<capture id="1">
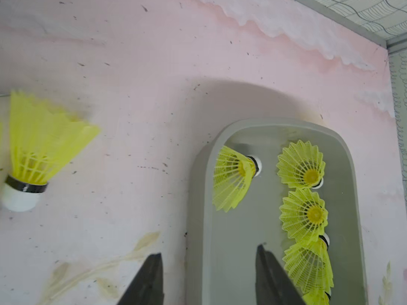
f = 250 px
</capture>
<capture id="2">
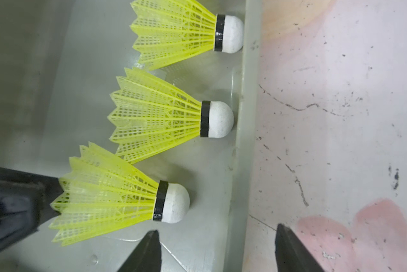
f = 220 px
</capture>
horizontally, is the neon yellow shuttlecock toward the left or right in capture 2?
Left.
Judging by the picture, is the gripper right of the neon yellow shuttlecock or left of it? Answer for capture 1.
Left.
